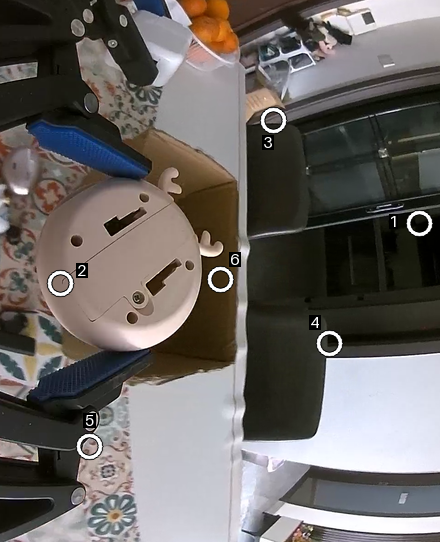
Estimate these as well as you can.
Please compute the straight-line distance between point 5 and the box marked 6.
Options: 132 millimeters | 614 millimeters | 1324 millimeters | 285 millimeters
285 millimeters
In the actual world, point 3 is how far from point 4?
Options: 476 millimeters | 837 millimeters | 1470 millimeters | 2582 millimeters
1470 millimeters
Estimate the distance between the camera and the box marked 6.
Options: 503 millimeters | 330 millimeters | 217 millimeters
330 millimeters
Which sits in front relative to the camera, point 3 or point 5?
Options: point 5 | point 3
point 5
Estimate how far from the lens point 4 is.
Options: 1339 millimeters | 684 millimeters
1339 millimeters
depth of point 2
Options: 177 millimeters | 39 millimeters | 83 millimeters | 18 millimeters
83 millimeters
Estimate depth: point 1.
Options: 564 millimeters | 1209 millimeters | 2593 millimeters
2593 millimeters
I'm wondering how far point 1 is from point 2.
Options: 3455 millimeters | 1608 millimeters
3455 millimeters
